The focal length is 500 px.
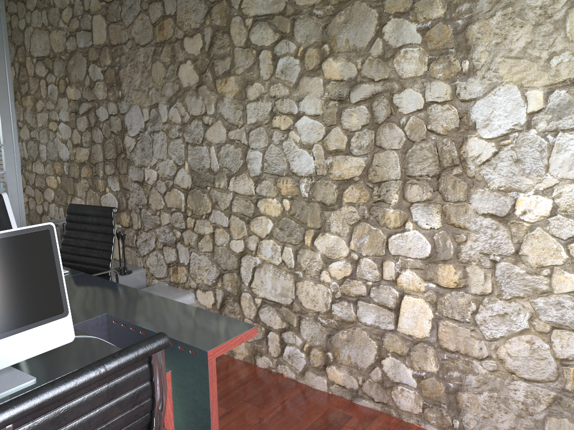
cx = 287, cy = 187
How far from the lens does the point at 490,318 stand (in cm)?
221

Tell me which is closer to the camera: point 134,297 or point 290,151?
point 134,297

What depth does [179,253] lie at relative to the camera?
3.47m

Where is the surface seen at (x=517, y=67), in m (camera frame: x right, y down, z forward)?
(0.94, -0.49, 2.02)

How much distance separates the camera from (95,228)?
316cm

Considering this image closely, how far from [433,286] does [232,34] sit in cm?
179

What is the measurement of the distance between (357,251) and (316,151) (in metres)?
0.57

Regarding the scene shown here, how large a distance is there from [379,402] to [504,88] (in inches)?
66.9

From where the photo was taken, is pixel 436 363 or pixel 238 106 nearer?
pixel 436 363

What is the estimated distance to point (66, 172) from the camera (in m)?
4.26

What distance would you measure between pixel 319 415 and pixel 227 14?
2.30 metres

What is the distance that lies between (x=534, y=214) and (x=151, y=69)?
2556 millimetres

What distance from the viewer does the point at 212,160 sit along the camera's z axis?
316cm

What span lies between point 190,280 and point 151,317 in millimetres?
1351

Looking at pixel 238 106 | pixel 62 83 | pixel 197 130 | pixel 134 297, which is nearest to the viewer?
pixel 134 297

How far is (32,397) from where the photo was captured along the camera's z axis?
0.97 meters

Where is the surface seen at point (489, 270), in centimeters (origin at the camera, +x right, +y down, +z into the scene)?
(89, 37, 219)

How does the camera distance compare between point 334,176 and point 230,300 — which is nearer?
point 334,176

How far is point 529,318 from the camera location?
2112 mm

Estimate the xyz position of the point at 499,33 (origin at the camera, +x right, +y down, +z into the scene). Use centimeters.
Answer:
(87, -63, 204)

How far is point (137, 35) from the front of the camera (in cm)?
346

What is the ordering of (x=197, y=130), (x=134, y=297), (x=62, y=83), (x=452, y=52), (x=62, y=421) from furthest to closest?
(x=62, y=83) > (x=197, y=130) > (x=134, y=297) > (x=452, y=52) > (x=62, y=421)

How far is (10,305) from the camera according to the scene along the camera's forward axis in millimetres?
1564
